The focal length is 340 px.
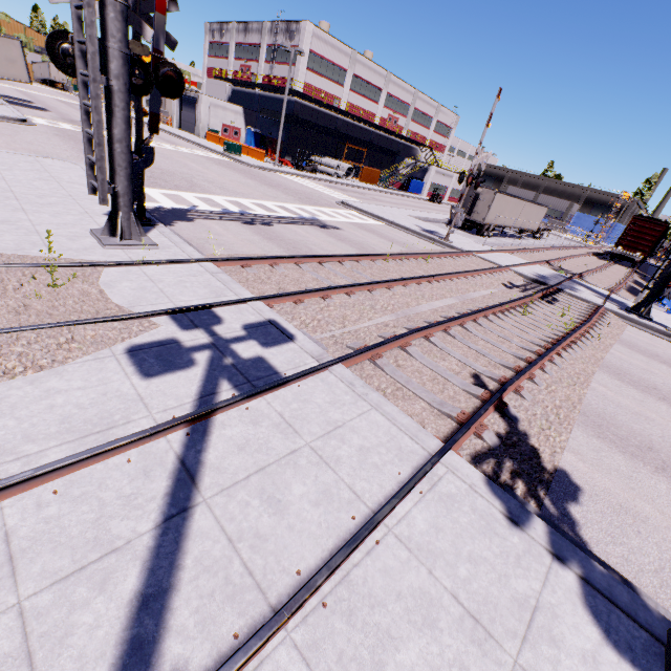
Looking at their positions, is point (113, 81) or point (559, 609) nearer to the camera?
point (559, 609)

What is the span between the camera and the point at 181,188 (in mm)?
15680

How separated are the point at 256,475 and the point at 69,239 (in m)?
7.01

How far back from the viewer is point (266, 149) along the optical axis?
1834 inches

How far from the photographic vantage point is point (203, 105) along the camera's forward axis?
140ft

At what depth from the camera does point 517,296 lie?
13.3 meters

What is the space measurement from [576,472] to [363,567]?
4083mm

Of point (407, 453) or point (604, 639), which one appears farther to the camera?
point (407, 453)

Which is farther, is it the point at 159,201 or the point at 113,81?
the point at 159,201

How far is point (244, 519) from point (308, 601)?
83 centimetres

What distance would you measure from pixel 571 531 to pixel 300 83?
167ft

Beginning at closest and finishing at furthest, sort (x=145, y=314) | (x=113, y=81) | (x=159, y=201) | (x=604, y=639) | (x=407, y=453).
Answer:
(x=604, y=639) → (x=407, y=453) → (x=145, y=314) → (x=113, y=81) → (x=159, y=201)

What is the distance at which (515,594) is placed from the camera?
3014mm

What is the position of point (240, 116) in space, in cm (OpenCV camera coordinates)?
(-1317, -3034, 4656)

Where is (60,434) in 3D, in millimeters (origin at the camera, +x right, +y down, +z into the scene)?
(-2666, 960, 3250)

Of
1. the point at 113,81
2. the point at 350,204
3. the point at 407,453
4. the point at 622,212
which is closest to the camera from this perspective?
the point at 407,453

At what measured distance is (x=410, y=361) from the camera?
21.6 feet

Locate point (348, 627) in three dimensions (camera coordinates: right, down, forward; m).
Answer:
(0.10, 2.17, 2.50)

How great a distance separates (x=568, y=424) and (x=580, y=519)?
2355mm

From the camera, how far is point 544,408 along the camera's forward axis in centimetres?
636

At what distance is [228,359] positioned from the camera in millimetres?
4934

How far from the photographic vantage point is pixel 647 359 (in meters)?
10.9

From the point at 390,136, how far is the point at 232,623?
6616 cm
